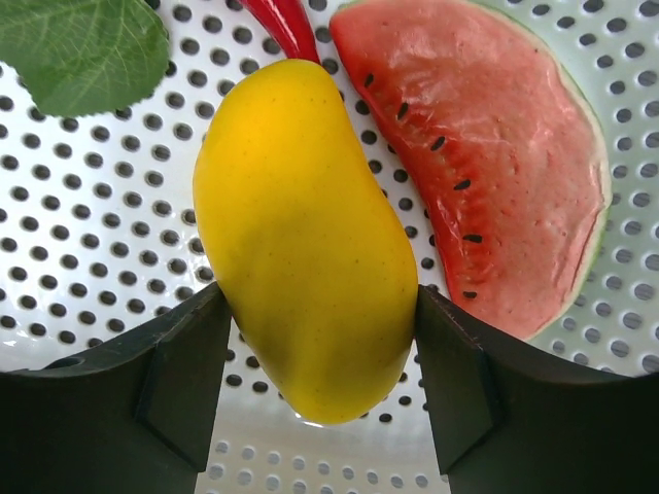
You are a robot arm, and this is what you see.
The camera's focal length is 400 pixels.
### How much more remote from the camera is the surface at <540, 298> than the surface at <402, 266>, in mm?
30 mm.

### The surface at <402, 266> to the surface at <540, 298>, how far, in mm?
66 mm.

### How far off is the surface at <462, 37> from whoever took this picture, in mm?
131 mm.

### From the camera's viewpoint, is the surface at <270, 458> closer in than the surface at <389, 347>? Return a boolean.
False

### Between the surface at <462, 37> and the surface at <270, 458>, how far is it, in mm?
177 mm.

